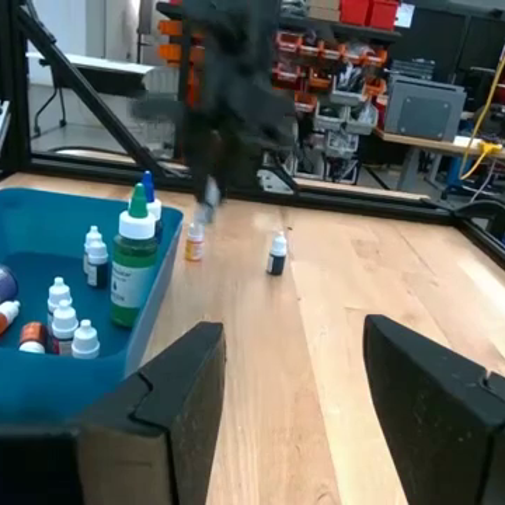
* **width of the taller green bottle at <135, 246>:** 3.3 centimeters
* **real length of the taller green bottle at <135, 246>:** 11.3 centimeters
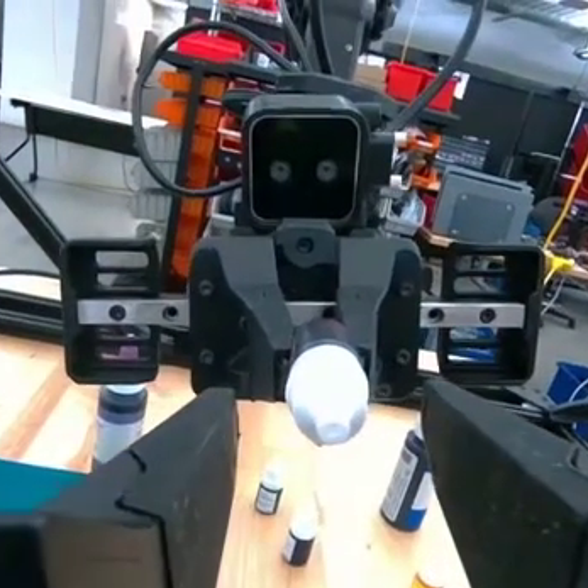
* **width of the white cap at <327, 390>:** 1.7 centimeters
